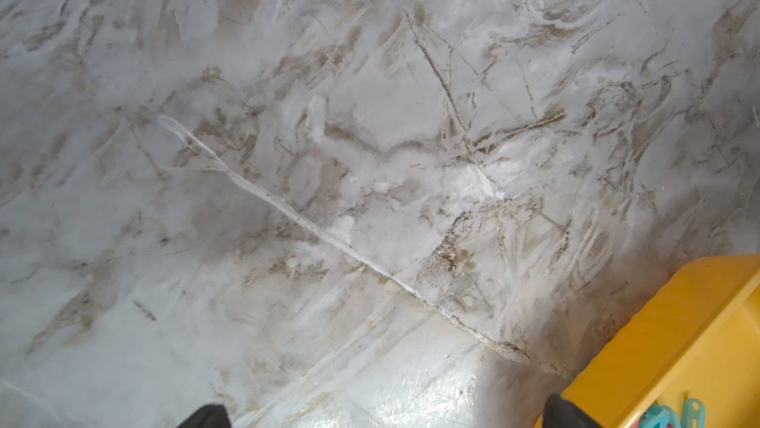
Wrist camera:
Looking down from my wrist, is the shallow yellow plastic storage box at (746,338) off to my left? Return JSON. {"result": false}
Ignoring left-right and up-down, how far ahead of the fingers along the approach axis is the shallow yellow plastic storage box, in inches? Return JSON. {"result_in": 5.5}
